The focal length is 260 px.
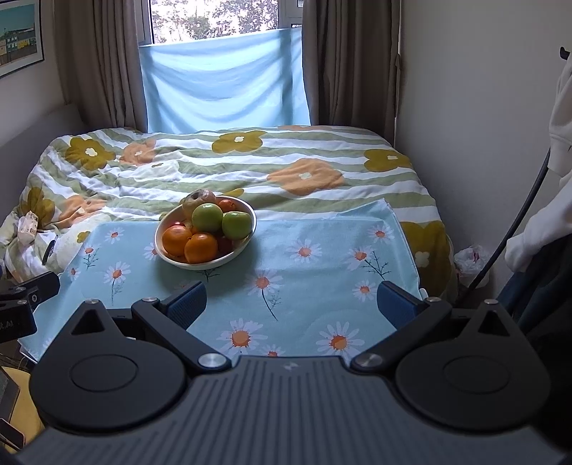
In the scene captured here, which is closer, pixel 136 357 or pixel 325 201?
pixel 136 357

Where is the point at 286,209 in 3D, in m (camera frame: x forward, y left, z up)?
(0.862, 0.009, 0.035)

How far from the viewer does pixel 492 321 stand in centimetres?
6.8

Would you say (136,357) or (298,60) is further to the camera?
(298,60)

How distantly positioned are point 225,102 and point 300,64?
542mm

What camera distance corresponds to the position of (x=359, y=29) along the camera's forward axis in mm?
1161

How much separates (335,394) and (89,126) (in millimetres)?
2095

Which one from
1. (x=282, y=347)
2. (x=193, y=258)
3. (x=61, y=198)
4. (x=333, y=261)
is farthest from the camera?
(x=61, y=198)

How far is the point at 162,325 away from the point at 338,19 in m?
1.590

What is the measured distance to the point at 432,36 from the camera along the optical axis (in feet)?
2.782

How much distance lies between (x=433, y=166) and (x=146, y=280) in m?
1.177

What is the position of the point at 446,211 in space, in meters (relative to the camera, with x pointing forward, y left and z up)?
(0.992, -0.669, 0.037)

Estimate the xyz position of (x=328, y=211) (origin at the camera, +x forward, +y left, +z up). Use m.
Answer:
(0.843, -0.124, 0.027)

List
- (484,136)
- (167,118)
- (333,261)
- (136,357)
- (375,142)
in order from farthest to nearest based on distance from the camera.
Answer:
1. (167,118)
2. (375,142)
3. (484,136)
4. (333,261)
5. (136,357)

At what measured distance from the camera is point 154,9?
1.171 meters

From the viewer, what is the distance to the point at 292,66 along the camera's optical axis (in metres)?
1.484

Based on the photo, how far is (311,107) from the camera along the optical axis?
1.544 m

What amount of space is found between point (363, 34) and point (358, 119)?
536 mm

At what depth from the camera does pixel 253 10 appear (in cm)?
126.6

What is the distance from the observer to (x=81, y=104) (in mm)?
1303

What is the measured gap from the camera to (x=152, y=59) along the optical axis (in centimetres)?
136.2

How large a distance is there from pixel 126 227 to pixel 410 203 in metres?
0.822

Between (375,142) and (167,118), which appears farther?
(167,118)
